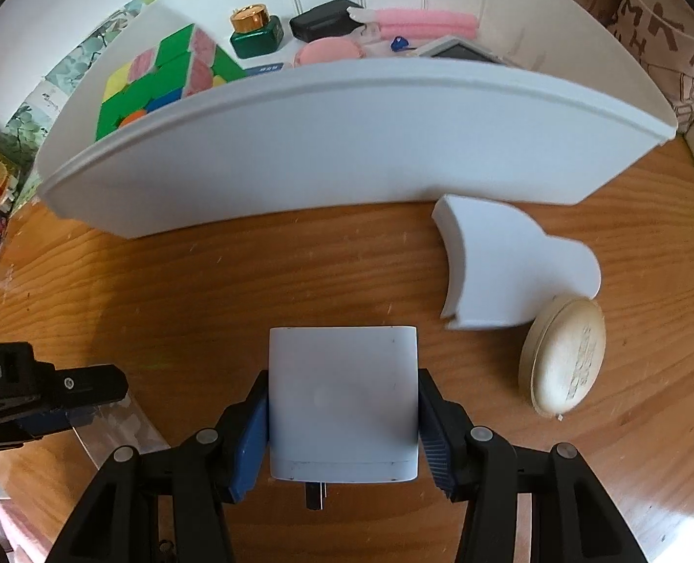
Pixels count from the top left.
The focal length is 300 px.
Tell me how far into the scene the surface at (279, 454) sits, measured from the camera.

8.5 centimetres

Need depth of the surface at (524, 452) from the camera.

6.6 centimetres

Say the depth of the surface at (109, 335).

14.0 centimetres

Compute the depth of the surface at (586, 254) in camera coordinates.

10.5 centimetres

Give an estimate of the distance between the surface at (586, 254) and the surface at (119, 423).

24.6 centimetres

